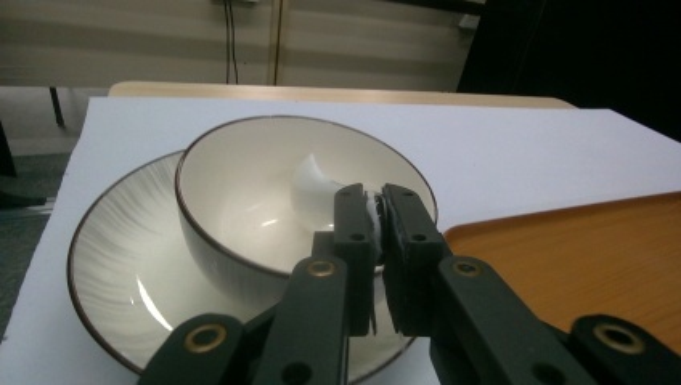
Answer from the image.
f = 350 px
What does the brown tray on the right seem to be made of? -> The tray seems to be made of wood.
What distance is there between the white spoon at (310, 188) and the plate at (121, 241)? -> Around 0.099 m
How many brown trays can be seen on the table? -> One tray
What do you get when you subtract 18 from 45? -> Subtracting 18 from 45 gives 27.
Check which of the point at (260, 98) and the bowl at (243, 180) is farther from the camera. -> The point at (260, 98)
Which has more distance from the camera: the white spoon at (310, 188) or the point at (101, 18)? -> The point at (101, 18)
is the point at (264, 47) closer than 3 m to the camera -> Yes
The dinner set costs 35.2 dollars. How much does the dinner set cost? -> 35.2 dollars
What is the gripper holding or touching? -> A white spoon-like object
